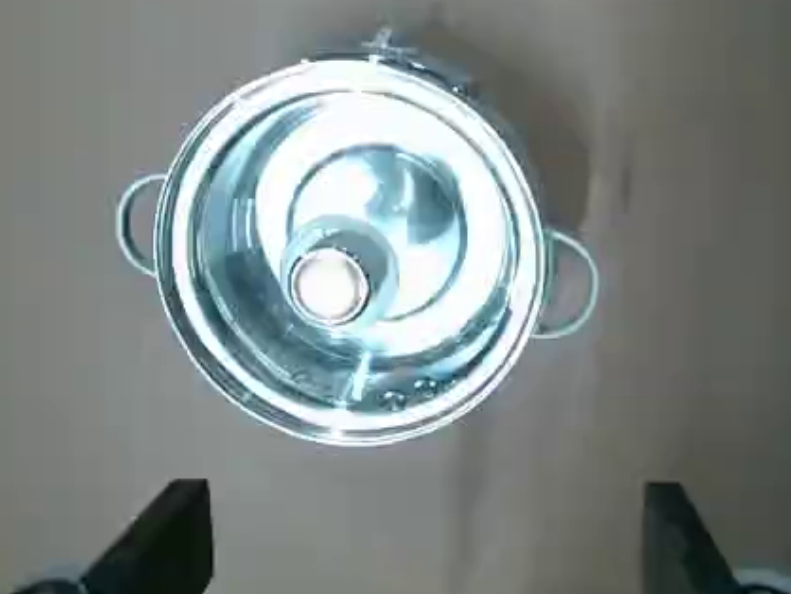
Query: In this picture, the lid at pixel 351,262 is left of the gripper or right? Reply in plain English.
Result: Relative to my fingers, the lid at pixel 351,262 is on my left.
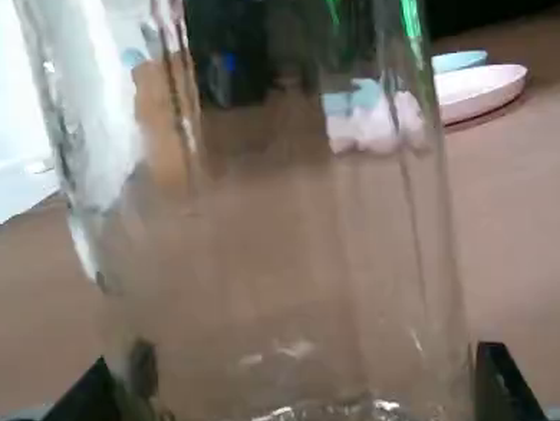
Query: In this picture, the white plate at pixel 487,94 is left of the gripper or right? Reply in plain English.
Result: Relative to my fingers, the white plate at pixel 487,94 is on my right.
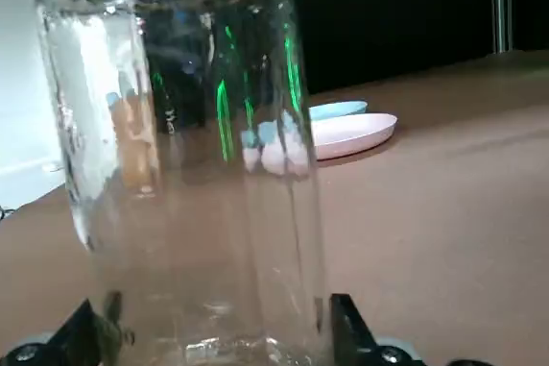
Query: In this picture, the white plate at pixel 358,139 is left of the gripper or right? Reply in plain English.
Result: Relative to my fingers, the white plate at pixel 358,139 is on my right.
